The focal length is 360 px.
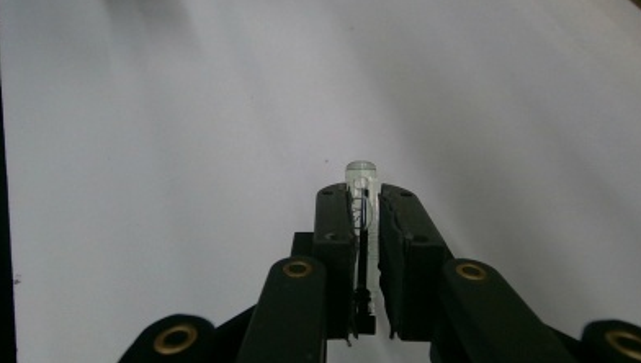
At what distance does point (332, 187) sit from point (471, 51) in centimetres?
10.5

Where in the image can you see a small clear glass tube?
[362,195]

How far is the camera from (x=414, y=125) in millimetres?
148

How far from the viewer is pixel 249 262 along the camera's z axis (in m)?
0.132

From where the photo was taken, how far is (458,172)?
138mm

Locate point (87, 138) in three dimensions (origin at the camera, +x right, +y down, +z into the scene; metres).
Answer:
(-0.106, -0.020, 0.163)

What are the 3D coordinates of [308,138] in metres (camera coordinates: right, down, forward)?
(-0.005, -0.018, 0.151)

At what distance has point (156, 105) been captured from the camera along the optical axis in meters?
0.166

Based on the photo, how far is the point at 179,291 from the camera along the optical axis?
13.0 centimetres

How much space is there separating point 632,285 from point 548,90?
3.17 inches

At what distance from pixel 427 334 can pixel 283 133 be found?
4.02 inches

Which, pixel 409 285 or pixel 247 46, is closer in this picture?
pixel 409 285

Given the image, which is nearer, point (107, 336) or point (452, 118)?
point (107, 336)

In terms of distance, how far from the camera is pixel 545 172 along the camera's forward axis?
0.134 metres

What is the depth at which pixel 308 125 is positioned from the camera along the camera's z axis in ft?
0.502

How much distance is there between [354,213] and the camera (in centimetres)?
9.2

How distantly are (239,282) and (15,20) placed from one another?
199 millimetres

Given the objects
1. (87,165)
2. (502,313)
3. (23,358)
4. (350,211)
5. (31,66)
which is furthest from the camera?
(31,66)
